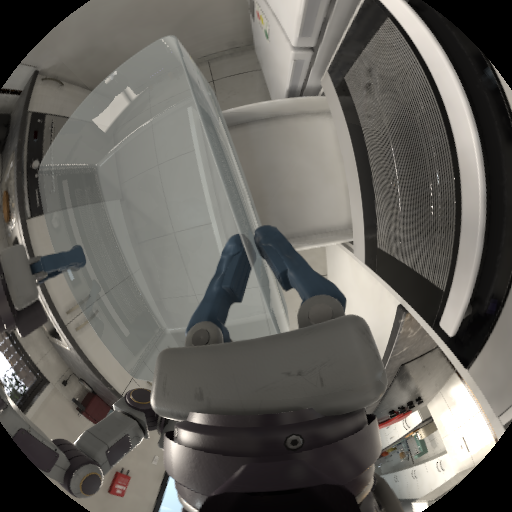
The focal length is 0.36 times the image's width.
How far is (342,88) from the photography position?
0.282m

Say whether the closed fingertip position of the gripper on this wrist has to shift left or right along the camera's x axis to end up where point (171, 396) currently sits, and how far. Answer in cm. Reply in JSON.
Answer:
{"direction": "left", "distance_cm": 2.5}

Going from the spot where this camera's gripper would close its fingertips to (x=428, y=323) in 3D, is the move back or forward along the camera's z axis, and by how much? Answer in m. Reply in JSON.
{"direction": "forward", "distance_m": 0.078}

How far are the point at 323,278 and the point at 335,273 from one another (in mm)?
907

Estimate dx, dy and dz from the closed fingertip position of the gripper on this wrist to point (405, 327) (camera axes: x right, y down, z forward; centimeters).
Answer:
(33.2, 16.7, 16.7)

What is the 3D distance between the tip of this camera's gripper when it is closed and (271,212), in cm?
62.8

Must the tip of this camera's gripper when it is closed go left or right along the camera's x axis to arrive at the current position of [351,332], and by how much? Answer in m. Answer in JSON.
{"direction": "right", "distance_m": 0.025}

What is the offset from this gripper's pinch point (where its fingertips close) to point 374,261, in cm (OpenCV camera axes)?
(30.8, 2.3, 28.5)

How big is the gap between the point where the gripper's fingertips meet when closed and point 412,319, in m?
0.407

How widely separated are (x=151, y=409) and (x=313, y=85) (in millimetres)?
1035

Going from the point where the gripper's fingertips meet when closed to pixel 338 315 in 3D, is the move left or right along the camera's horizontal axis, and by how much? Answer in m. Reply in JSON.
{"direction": "right", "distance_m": 0.030}

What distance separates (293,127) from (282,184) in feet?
0.821

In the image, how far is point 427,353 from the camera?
316 mm

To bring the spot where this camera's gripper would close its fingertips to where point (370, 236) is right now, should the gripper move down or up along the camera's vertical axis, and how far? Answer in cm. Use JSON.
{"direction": "up", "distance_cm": 4.1}

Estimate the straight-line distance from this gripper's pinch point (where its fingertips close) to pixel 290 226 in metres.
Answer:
0.642

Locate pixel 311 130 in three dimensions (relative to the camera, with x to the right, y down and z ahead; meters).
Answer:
(0.224, -0.506, 0.598)

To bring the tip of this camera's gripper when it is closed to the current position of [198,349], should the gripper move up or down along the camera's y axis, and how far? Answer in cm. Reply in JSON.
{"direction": "down", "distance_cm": 3.9}

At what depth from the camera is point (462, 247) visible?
10.0 cm

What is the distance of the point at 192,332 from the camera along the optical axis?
0.243ft

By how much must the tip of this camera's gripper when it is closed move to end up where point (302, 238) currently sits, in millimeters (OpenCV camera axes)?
(188, -61, 598)
